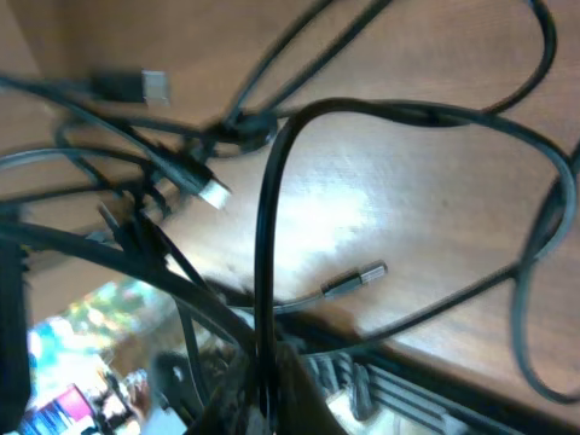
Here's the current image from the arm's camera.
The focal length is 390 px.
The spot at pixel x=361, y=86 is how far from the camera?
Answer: Approx. 28.2 centimeters
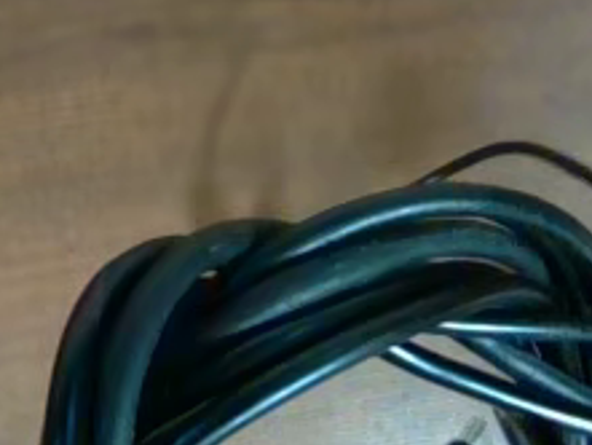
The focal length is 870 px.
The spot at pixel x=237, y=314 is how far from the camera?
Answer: Approx. 10.1 centimeters
